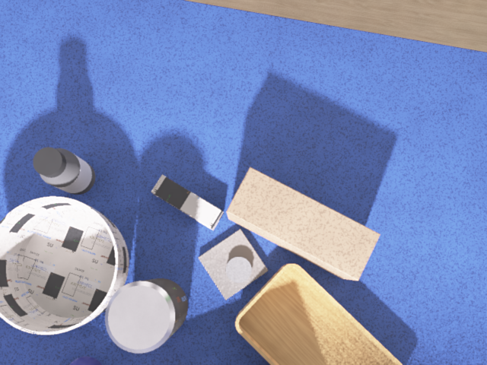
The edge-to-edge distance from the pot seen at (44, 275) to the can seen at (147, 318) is 10mm.
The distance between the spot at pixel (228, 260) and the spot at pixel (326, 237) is 130mm.
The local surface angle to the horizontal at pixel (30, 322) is 88 deg.
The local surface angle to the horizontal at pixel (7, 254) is 85 deg.
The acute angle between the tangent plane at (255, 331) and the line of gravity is 90 deg.
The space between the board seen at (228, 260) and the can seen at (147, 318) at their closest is 35mm.
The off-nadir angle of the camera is 10 deg.
